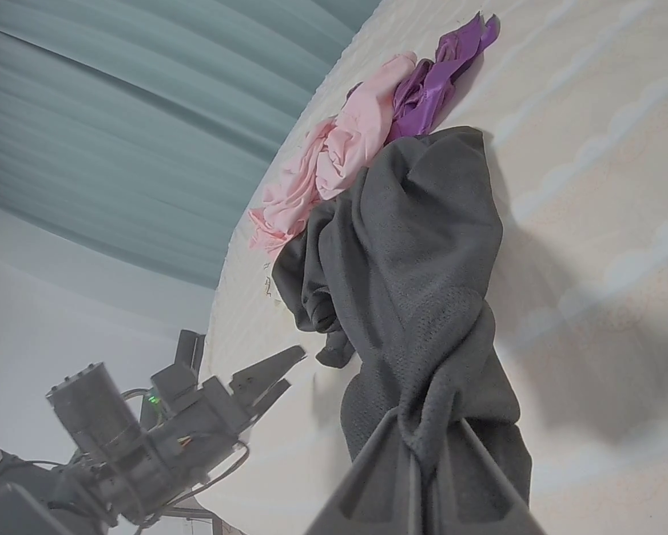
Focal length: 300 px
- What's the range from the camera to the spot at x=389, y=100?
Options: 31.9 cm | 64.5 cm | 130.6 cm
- 31.9 cm
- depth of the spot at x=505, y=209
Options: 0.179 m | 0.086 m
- 0.179 m
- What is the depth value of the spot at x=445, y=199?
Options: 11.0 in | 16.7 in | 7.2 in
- 7.2 in
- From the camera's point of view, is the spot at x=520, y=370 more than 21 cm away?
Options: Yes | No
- No
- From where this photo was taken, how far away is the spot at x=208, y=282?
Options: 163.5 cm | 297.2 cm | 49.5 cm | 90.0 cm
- 297.2 cm
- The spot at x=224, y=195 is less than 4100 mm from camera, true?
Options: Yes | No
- Yes
